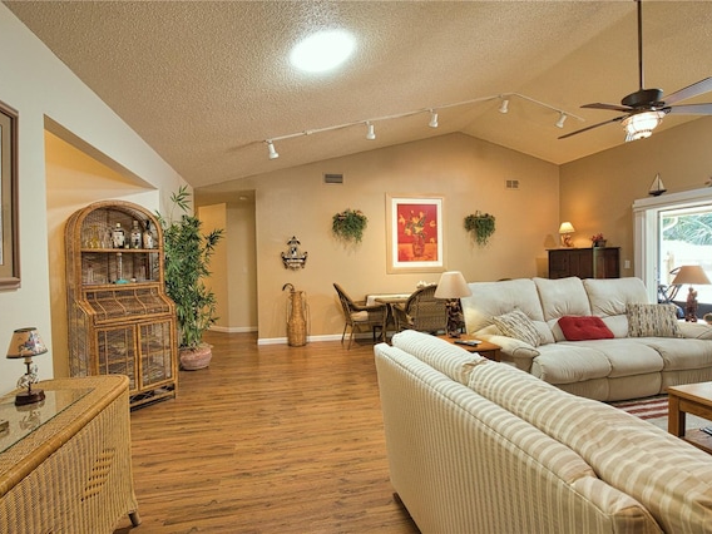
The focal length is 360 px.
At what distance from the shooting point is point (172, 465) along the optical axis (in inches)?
90.2

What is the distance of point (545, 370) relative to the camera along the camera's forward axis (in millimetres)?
2925

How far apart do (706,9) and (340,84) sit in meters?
3.30

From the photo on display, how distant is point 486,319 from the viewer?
11.6 feet

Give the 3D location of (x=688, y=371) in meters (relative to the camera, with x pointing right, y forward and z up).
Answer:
(3.00, 3.38, -0.94)

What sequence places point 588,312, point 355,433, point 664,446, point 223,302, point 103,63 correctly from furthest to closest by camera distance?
point 223,302
point 588,312
point 355,433
point 103,63
point 664,446

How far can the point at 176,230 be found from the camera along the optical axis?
13.4 feet

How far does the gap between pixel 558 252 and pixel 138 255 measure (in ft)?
21.1

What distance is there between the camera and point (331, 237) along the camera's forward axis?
20.2 ft

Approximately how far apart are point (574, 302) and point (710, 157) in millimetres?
2945

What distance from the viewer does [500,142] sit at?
685cm

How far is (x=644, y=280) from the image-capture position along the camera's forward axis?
18.3ft

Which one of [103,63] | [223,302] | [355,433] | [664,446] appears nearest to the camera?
[664,446]

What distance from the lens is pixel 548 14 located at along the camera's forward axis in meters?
3.27

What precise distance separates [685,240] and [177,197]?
803cm

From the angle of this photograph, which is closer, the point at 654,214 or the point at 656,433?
the point at 656,433

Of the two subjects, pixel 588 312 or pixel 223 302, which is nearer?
pixel 588 312

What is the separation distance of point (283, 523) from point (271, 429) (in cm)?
107

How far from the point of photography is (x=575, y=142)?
20.4 ft

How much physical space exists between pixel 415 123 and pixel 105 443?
17.4ft

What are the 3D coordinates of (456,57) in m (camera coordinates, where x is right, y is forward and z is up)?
(0.98, 3.59, 2.07)

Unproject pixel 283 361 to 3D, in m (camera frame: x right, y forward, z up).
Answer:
(-0.98, 4.81, -1.27)
